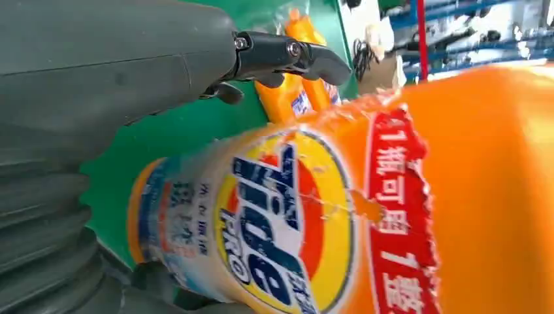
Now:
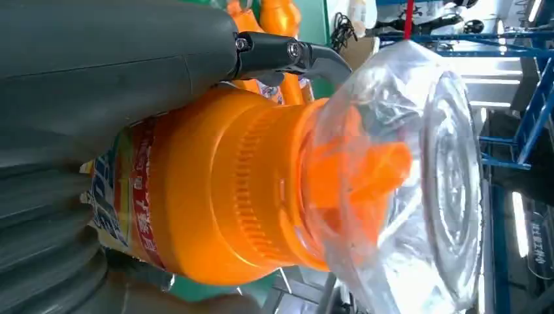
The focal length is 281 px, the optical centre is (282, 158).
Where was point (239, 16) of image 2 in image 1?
hidden
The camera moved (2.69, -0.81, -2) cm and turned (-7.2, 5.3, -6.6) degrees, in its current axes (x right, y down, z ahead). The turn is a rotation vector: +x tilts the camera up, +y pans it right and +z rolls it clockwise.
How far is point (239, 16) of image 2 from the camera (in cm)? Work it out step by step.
Same point in image 1: hidden, so can't triangulate
Estimated depth: about 37.5 cm
